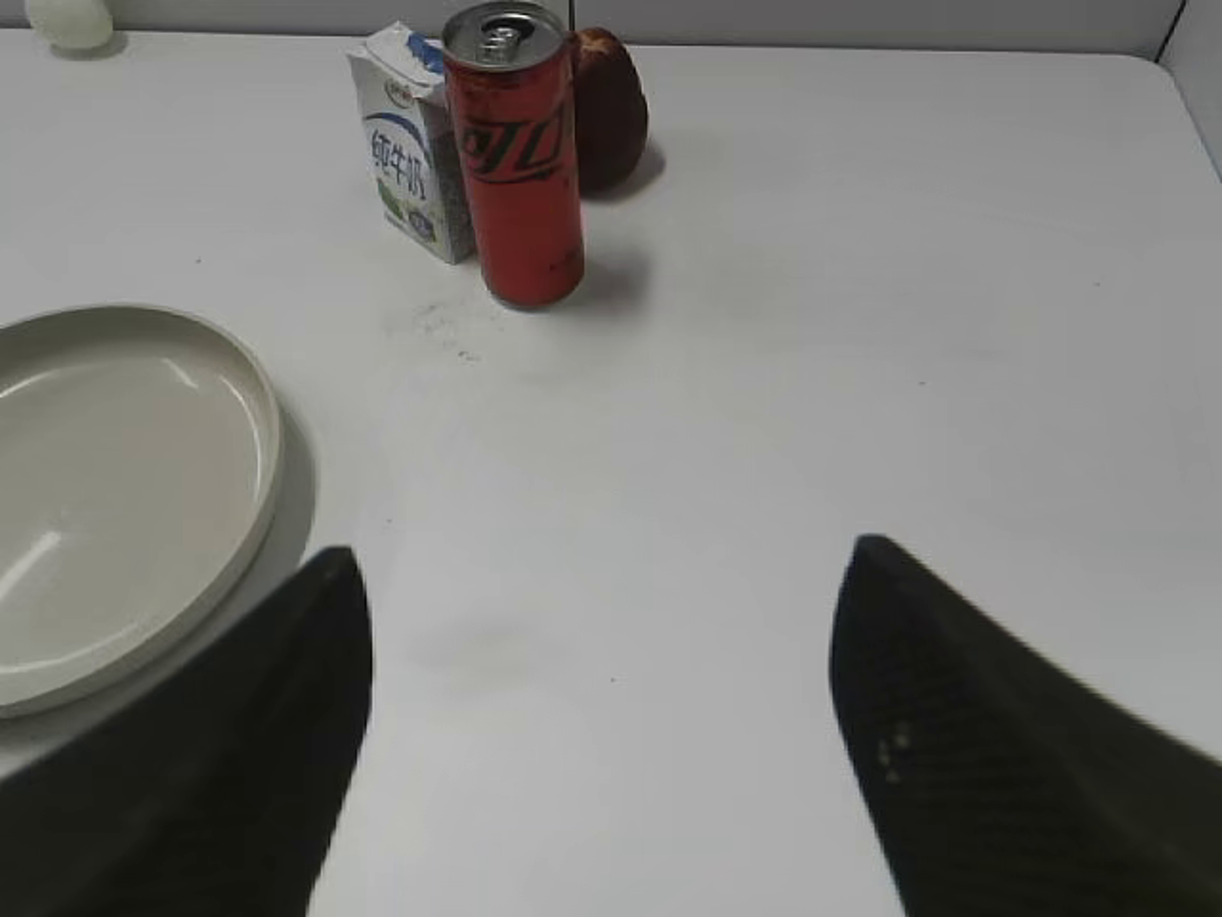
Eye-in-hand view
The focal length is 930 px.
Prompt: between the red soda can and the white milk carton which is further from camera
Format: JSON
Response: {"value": "white milk carton"}

